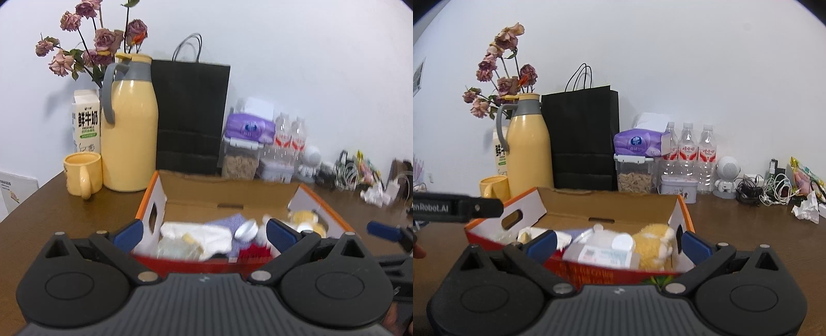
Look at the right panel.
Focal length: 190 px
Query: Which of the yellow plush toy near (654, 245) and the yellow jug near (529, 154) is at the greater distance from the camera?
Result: The yellow jug.
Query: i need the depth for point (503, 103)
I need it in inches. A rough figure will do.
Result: It's roughly 19 inches from the lens.
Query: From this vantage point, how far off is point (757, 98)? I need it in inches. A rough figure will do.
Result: About 20 inches.
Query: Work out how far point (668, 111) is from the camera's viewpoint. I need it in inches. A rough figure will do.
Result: Its depth is about 23 inches.
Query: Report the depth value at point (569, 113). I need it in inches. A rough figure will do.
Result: 22 inches.
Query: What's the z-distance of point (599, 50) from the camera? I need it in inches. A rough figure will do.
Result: Its depth is about 22 inches.
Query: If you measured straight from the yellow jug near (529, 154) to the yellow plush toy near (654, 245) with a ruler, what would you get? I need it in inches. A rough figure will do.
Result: roughly 16 inches
